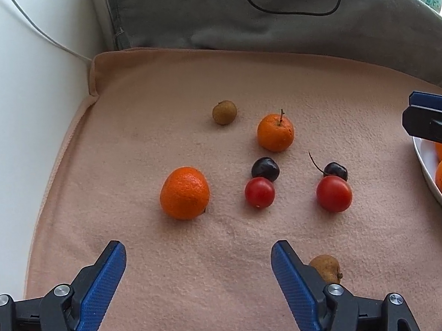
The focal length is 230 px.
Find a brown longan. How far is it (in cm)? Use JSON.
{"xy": [225, 113], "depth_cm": 23.0}
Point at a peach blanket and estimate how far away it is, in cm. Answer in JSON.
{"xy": [203, 289], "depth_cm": 15.4}
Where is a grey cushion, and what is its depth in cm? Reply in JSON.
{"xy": [278, 20], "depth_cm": 25.7}
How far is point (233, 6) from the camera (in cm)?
24.9
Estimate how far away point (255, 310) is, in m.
0.141
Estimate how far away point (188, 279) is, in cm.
15.8
